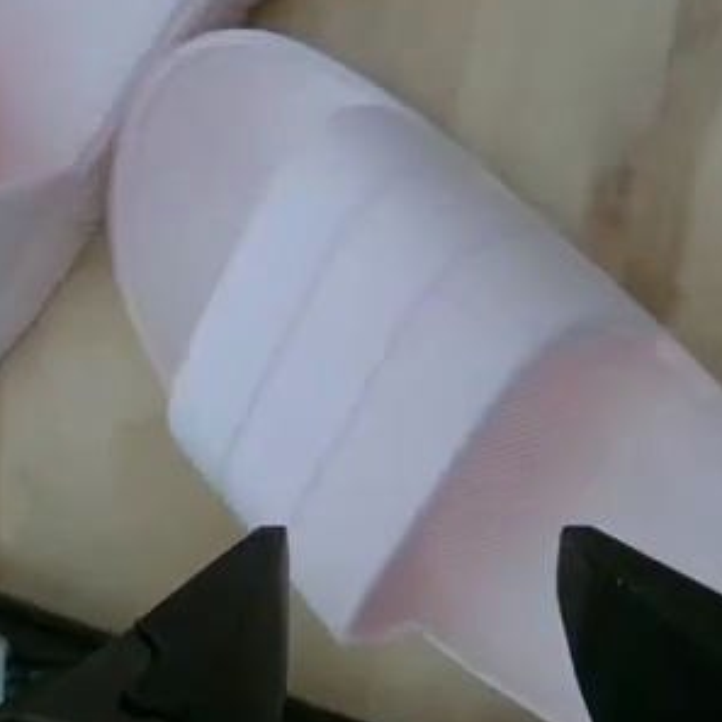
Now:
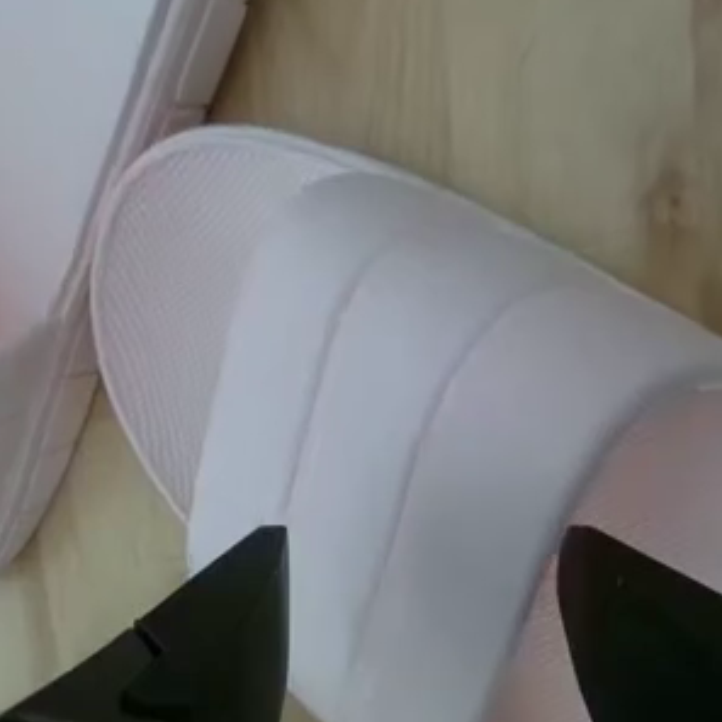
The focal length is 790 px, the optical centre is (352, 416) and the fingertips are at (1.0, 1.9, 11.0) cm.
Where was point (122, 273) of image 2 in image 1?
[155, 143]
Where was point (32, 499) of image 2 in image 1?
[9, 327]
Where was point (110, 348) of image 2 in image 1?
[126, 207]
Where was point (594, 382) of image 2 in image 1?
[527, 315]
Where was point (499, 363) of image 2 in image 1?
[462, 292]
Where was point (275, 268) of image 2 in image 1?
[297, 174]
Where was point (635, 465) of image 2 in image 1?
[546, 385]
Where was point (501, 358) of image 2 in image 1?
[465, 288]
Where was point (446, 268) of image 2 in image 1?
[443, 201]
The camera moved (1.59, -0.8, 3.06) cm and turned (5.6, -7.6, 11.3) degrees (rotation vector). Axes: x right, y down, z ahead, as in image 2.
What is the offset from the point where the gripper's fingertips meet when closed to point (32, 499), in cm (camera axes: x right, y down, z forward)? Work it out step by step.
In image 1: (9, 327)
Lens distortion: small
With the camera's turn undone = (9, 327) rotated by (-5.6, 7.6, -11.3) degrees = (125, 462)
Shift in x = 125 − 32 = 93 px
Pixels from centre = 125 − 352 = -227 px
Depth = (focal length × move right − pixels from centre × move ahead) ÷ shift = (790 × 1.59 − (-227) × 3.06) ÷ 93 = (1256.1 − (-694.62)) ÷ 93 = 1950.72 ÷ 93 = 21.0 cm
Right of the camera = (x − centre x) × depth ÷ focal length = (32 − 352) × 21.0 ÷ 790 = -8.5 cm
Down from the camera = (y − centre y) × depth ÷ focal length = (499 − 416) × 21.0 ÷ 790 = 2.2 cm
From the fingertips = (right, down, depth) − fingertips = (-8.5, 2.2, 21.0) − (1.0, 1.9, 11.0) = (-9.5, 0.3, 10.0) cm
Is that point where the fingertips would close? no
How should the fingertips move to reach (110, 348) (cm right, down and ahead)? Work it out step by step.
In image 1: (126, 207)
Lens distortion: small
With the camera's turn undone = (126, 207) rotated by (-5.6, 7.6, -11.3) degrees = (211, 328)
Shift in x = 211 − 110 = 101 px
Pixels from centre = 211 − 352 = -141 px
Depth = (focal length × move right − pixels from centre × move ahead) ÷ shift = (790 × 1.59 − (-141) × 3.06) ÷ 101 = (1256.1 − (-431.46)) ÷ 101 = 1687.56 ÷ 101 = 16.7 cm
Right of the camera = (x − centre x) × depth ÷ focal length = (110 − 352) × 16.7 ÷ 790 = -5.1 cm
Down from the camera = (y − centre y) × depth ÷ focal length = (348 − 416) × 16.7 ÷ 790 = -1.4 cm
From the fingertips = (right, down, depth) − fingertips = (-5.1, -1.4, 16.7) − (1.0, 1.9, 11.0) = (-6.1, -3.3, 5.7) cm
Is that point where the fingertips would close? no
